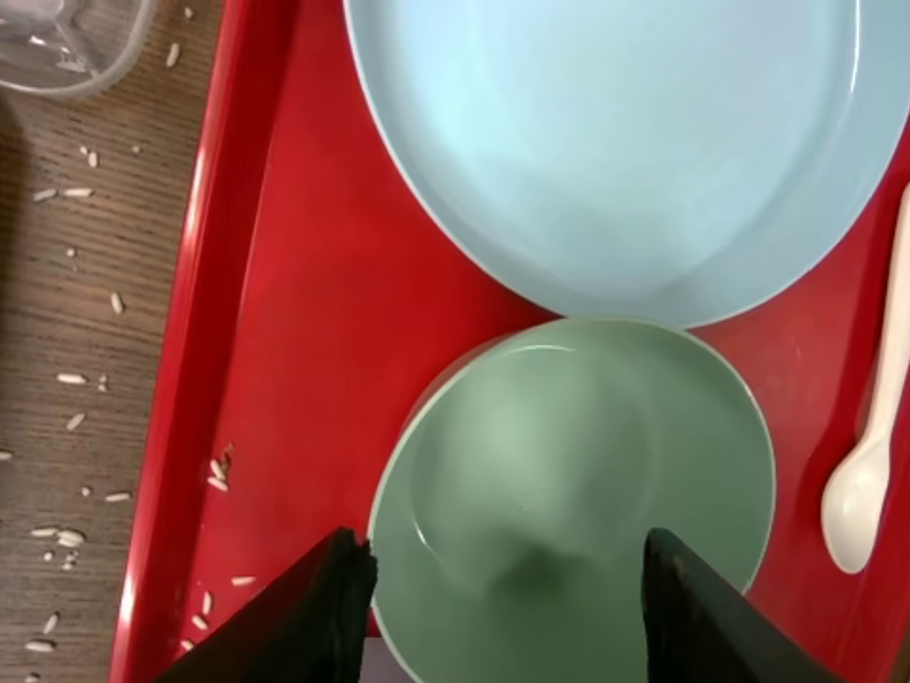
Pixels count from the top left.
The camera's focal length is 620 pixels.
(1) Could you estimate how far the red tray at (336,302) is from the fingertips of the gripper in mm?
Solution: 109 millimeters, roughly.
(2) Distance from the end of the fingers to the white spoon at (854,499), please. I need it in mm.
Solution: Distance is 206 millimeters.
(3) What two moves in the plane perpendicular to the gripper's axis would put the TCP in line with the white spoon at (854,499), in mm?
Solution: It's 139 millimeters right and 92 millimeters down in the gripper's frame.
